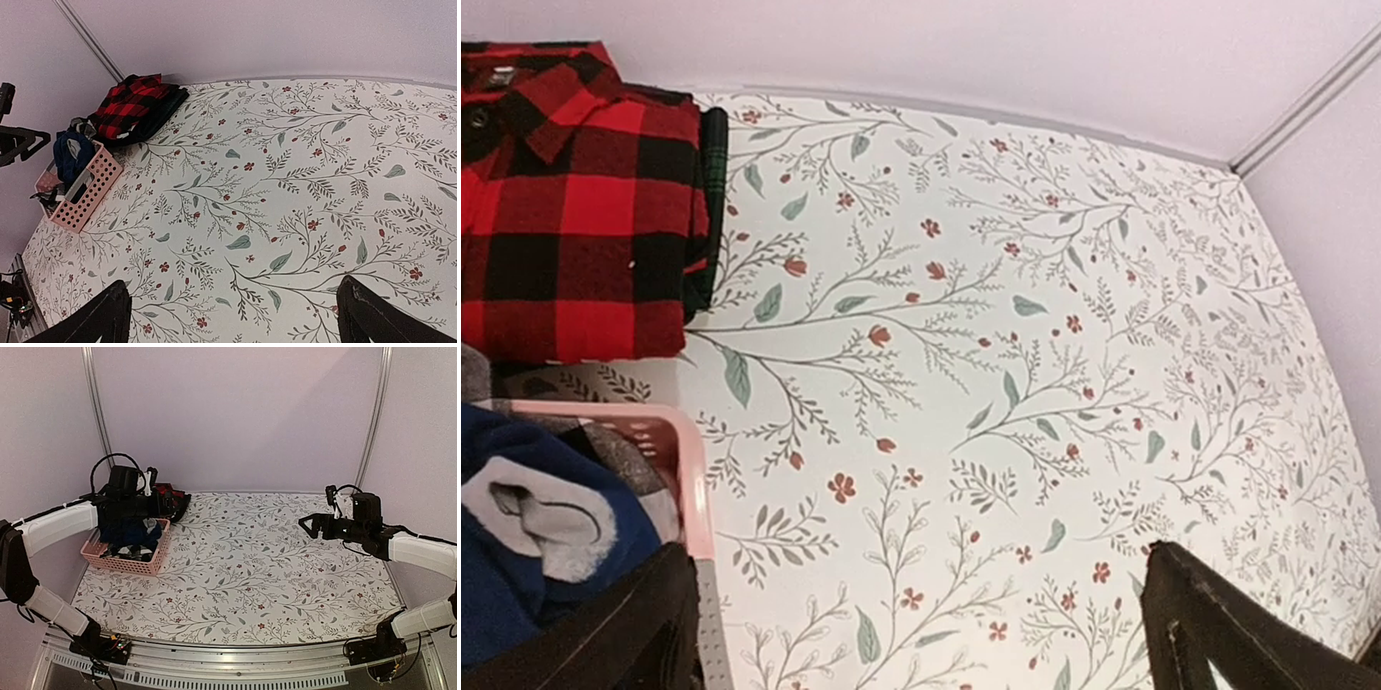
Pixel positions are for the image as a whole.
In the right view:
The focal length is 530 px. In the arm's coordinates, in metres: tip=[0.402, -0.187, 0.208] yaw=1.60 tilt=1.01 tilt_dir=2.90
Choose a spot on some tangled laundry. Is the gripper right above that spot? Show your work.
Tangled laundry: at (493, 566)
Going straight down, the gripper lands at: (778, 572)
Error right in the picture ≈ -0.126 m
Error up in the picture ≈ -0.017 m
Picture right, in the arm's axes = (cos(yaw), sin(yaw)) = (cos(1.60), sin(1.60)) = (-0.029, 1.000)
Picture up, in the arm's axes = (-sin(yaw), cos(yaw)) = (-1.000, -0.029)
Move = error right × picture right + error up × picture up = -0.126 × (-0.029, 1.000) + (-0.017) × (-1.000, -0.029) = (0.021, -0.126) m
Goal = tip + move = (0.402, -0.187) + (0.021, -0.126) = (0.423, -0.313) m
Length of the move = √(0.021² + (-0.126)²) = 0.128 m
Lined up (within 0.02 m)? 0.128 ≥ 0.02, so no
